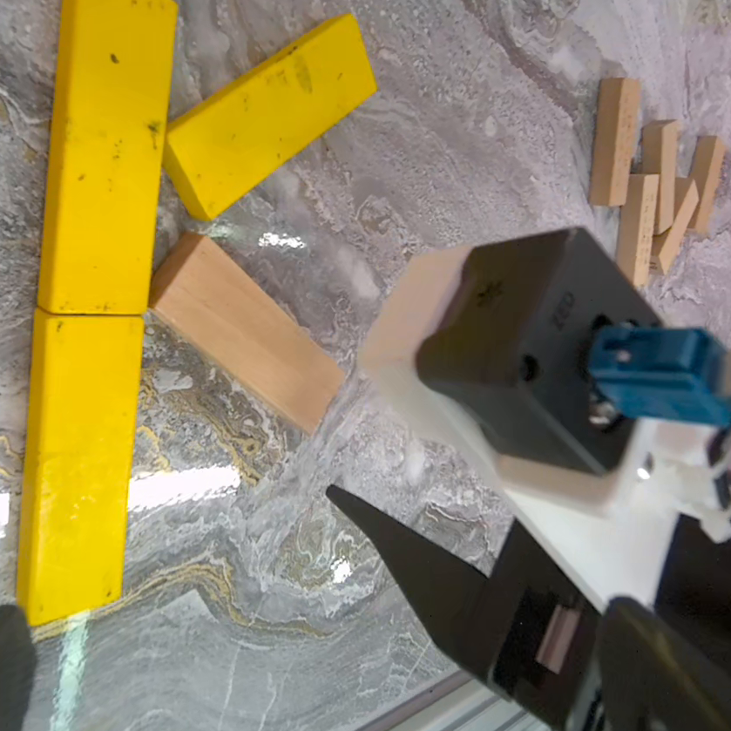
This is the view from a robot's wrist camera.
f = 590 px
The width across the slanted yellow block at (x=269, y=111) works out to three centimetres.
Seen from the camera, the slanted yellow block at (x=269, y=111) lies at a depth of twenty centimetres.
